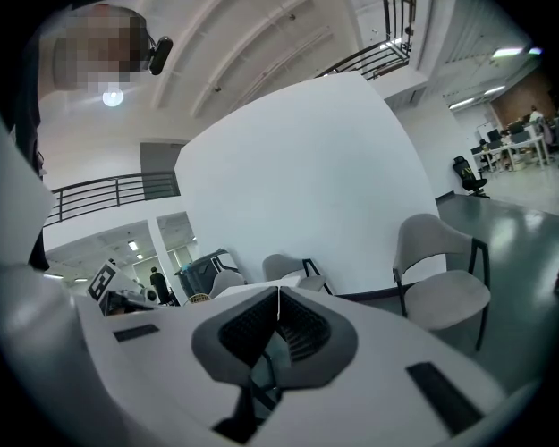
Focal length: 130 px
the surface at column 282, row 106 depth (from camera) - 115.4 cm.
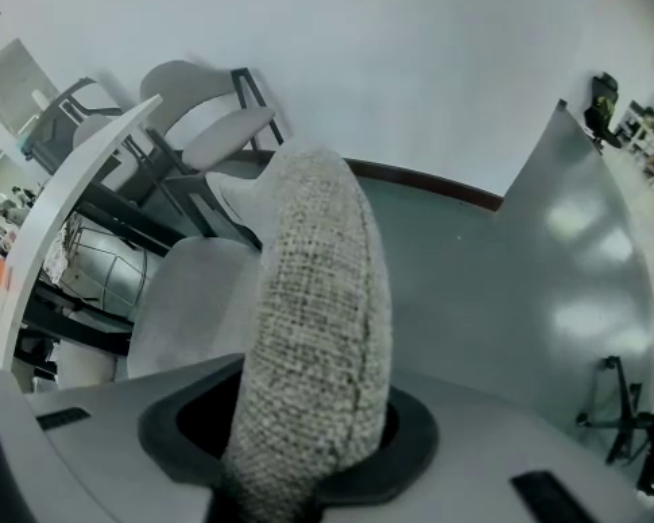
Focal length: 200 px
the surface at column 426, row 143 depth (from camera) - 79.8 cm.
